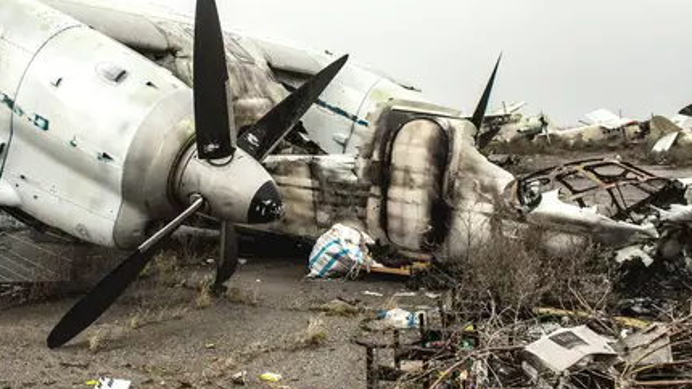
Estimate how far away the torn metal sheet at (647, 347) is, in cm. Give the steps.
Edge pixels: (621, 344), (671, 344)
Actual span ≈ 31.0 cm
Apparent span = 671 − 621 = 50 px
Focal length ≈ 820 px
Distance = focal length × actual span ÷ apparent span = 820 × 31.0 ÷ 50 = 508.4 cm
